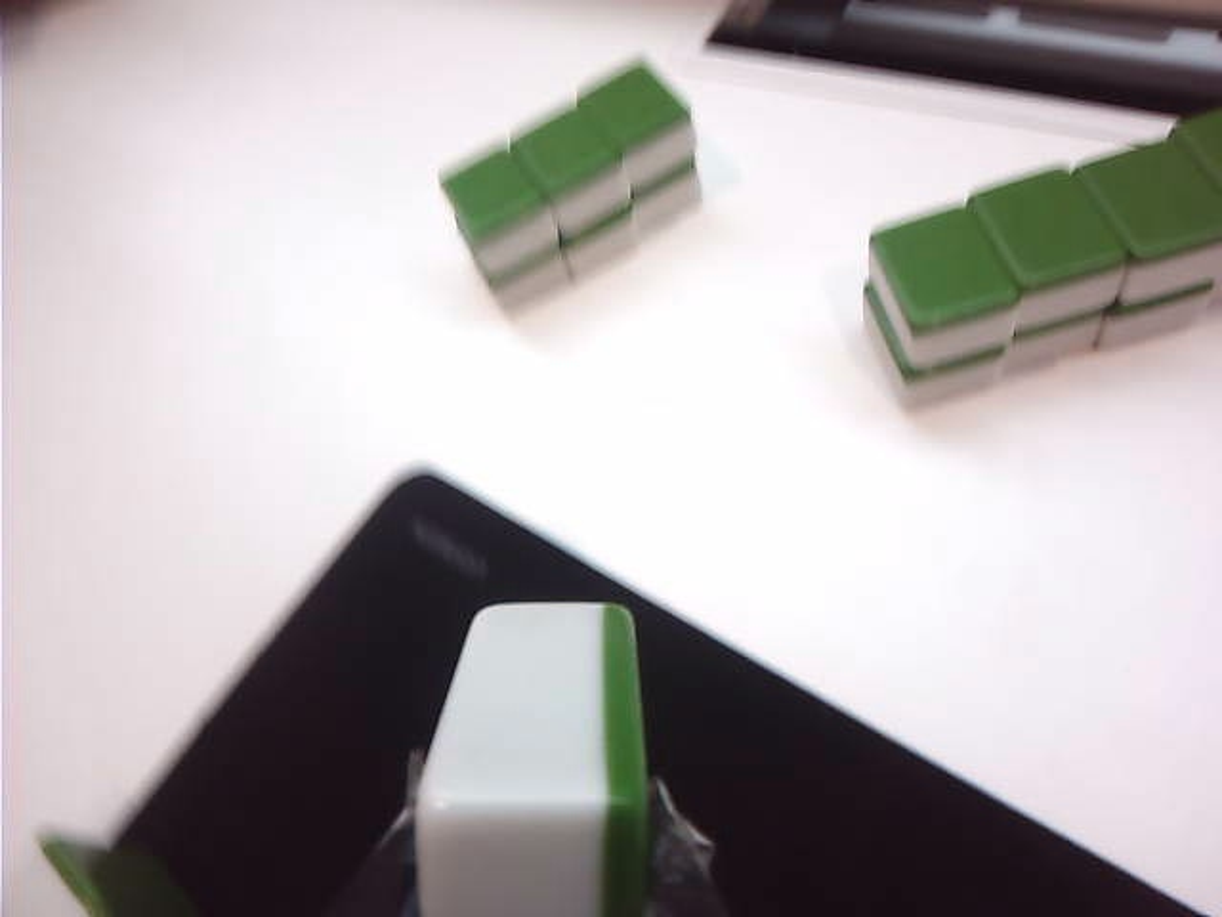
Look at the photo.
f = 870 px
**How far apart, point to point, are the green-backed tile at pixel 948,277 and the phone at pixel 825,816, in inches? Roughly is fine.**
~6 inches

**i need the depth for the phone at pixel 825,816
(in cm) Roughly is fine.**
~24 centimetres

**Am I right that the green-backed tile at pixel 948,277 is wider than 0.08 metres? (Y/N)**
N

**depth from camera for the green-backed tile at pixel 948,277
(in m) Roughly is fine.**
~0.27 metres

